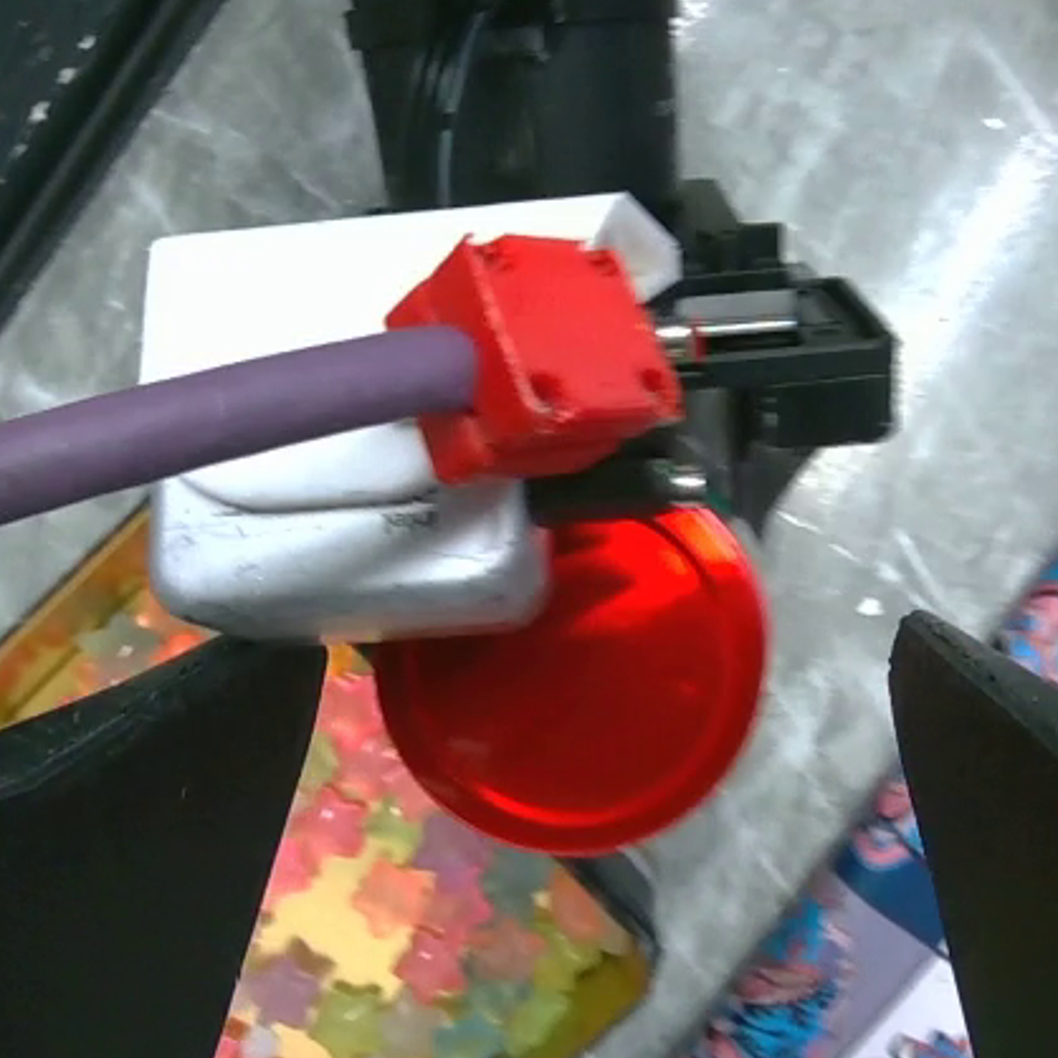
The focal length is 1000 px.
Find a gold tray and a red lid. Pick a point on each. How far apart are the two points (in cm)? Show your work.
Gold tray: pixel (431, 968), depth ≈ 28.0 cm
Red lid: pixel (573, 730), depth ≈ 15.4 cm
Gap across the image ≈ 10.7 cm
Depth gap = 28.0 − 15.4 = 12.6 cm
Total distance = √(gap across the image² + depth gap²) = √(10.7² + 12.6²) = 16.5 cm
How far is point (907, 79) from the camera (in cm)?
28.4
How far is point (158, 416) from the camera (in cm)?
7.2
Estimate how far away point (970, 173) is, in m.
0.284
